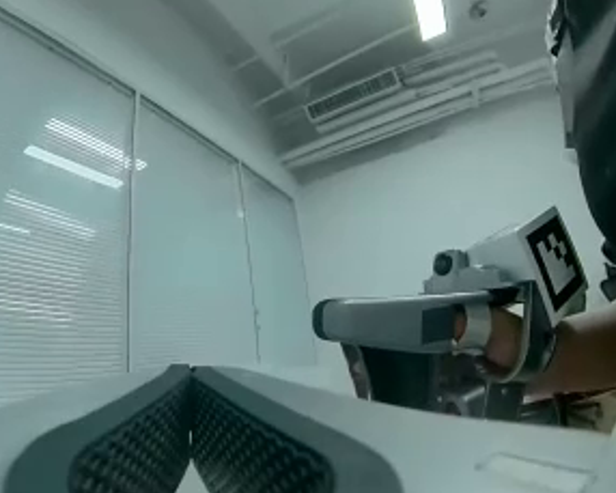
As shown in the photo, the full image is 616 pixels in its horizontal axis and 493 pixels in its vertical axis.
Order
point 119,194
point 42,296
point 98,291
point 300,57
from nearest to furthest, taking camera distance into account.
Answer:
point 42,296 → point 98,291 → point 119,194 → point 300,57

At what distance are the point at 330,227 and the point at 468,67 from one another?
190.5 cm

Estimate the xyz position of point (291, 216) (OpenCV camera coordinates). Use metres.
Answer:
(-0.151, -0.294, 3.246)

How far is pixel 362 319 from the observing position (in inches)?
8.45

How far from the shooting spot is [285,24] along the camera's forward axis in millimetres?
2354

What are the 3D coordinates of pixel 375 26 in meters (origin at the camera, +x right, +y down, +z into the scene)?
(0.703, -1.845, 2.587)

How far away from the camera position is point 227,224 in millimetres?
2096

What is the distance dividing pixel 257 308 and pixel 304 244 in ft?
4.071

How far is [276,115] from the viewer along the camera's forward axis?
3337mm

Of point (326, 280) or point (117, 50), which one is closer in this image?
point (117, 50)

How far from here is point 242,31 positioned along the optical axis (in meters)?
2.302

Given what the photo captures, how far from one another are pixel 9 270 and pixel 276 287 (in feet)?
6.443

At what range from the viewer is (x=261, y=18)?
2239 millimetres

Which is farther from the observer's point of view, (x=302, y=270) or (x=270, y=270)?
(x=302, y=270)

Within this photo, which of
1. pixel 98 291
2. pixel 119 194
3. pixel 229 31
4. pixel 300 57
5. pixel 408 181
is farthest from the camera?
pixel 408 181

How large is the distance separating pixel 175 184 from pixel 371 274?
2.026 m

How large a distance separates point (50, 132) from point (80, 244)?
1.642ft

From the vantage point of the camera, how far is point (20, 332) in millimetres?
760

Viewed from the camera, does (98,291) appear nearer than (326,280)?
Yes

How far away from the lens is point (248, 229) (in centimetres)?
235.6

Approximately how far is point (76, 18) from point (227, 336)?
198.7 centimetres

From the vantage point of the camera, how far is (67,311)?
943 mm

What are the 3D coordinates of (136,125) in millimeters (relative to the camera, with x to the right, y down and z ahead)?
(-861, -641, 1452)
